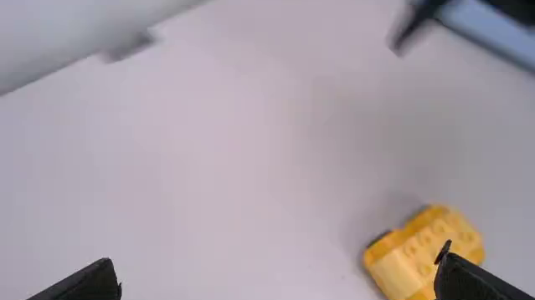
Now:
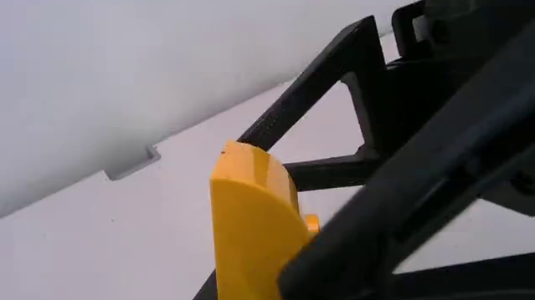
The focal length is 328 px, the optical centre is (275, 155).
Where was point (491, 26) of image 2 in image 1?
moved
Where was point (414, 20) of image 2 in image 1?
moved
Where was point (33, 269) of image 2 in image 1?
[57, 136]
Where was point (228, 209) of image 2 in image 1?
moved
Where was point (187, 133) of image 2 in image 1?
[182, 13]
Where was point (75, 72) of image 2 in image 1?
out of view
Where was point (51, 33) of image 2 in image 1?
out of view
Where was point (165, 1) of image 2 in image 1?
out of view
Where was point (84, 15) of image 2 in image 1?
out of view
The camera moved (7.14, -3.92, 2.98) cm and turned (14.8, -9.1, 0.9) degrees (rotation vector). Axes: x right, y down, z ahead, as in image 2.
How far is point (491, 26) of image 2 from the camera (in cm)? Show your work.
Same point in image 1: it moved, so can't triangulate
Estimated depth: about 8.2 cm
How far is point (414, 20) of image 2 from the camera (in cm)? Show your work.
Same point in image 1: it moved, so can't triangulate
Estimated depth: about 12.4 cm
